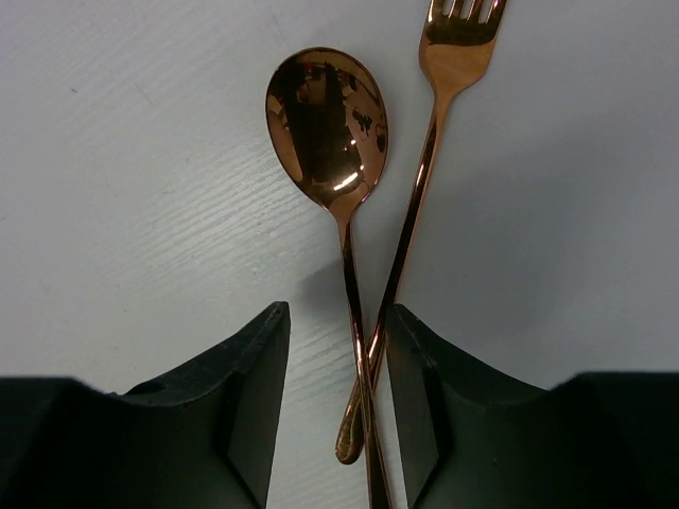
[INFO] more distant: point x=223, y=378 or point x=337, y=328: point x=337, y=328
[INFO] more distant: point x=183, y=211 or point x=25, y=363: point x=25, y=363
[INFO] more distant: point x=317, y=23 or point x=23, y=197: point x=23, y=197
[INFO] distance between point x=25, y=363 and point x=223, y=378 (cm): 16.1
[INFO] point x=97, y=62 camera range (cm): 15.0
